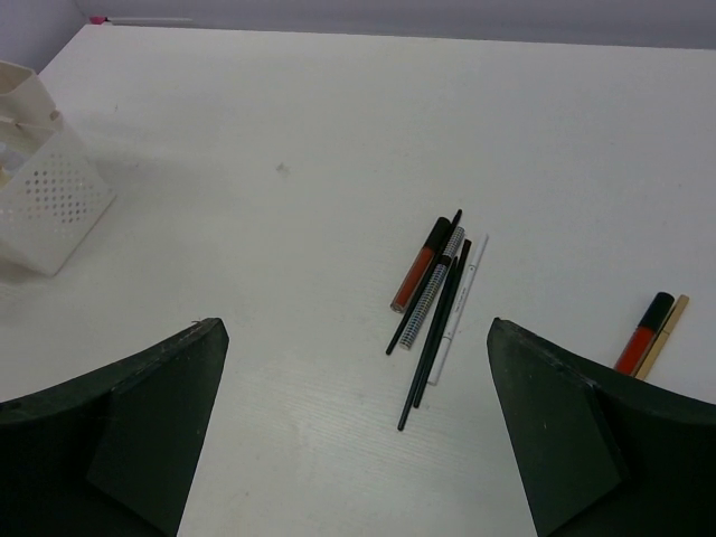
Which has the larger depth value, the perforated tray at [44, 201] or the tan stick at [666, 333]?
The perforated tray
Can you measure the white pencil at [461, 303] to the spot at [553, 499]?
284 millimetres
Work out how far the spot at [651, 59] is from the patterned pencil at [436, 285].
385 millimetres
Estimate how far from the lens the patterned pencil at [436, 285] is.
387 millimetres
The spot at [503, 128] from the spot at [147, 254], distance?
406 millimetres
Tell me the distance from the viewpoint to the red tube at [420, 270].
395 millimetres
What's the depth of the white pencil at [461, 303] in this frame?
378 millimetres
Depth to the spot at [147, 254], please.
463 millimetres
